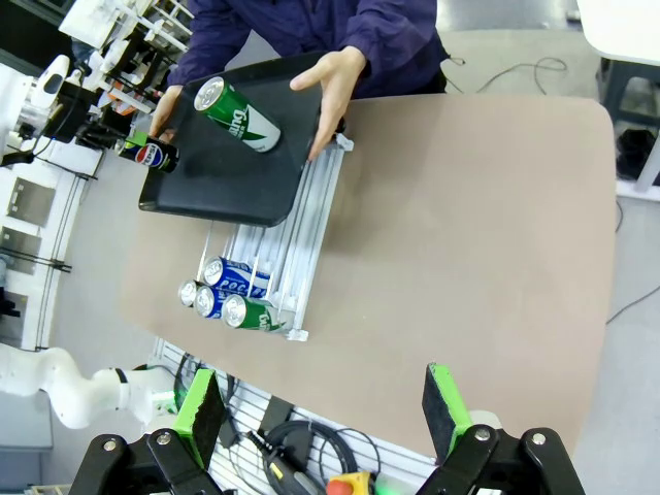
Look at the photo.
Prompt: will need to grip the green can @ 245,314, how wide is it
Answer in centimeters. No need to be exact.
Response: 5 centimeters wide.

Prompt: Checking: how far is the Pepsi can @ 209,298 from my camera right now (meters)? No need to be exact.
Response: That's 0.59 meters.

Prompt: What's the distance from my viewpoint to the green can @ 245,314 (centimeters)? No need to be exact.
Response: It's 55 centimeters away.

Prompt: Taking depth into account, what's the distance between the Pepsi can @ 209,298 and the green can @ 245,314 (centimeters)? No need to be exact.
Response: Just about 9 centimeters.

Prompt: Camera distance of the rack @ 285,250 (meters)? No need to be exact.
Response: It's 0.71 meters away.

